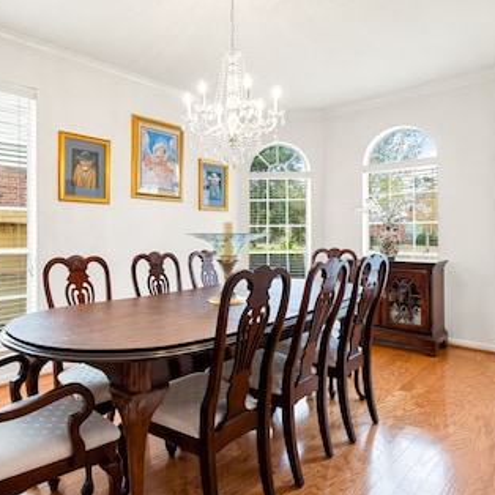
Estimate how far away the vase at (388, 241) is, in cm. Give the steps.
Endpoints: (390, 222), (388, 258)
Actual size ≈ 38.3 cm
Size in pixels = √((390 - 388)² + (258 - 222)²) = 36 px
Focal length ≈ 440 px
Depth = focal length · actual size / size in pixels = 440 · 38.3 / 36 = 468.1 cm
